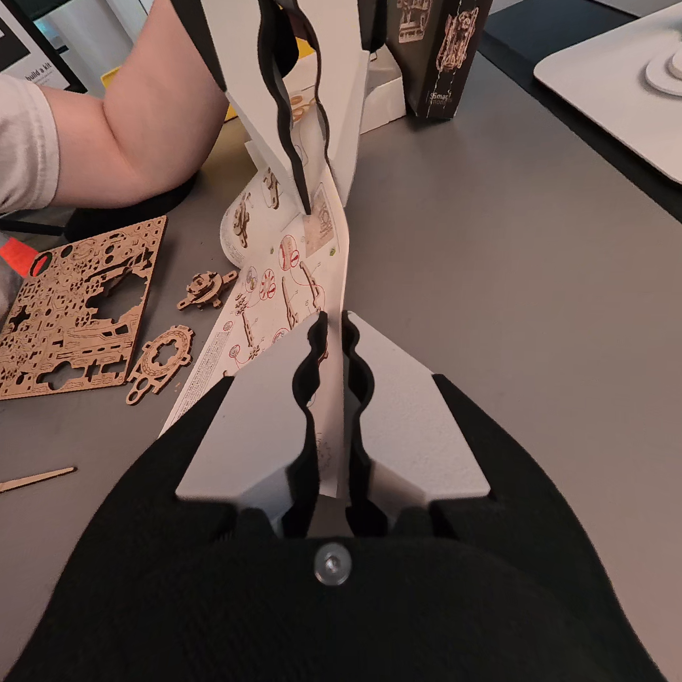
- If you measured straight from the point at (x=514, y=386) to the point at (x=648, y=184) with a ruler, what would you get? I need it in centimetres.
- 16.0 centimetres.
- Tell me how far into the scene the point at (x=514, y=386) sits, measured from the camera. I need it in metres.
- 0.156 metres.
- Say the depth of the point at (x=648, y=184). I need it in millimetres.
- 195 millimetres.
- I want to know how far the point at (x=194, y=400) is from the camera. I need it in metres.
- 0.211 metres.
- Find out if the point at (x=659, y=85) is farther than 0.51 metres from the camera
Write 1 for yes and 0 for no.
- 0
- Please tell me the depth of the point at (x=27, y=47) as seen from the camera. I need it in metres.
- 0.684 metres.
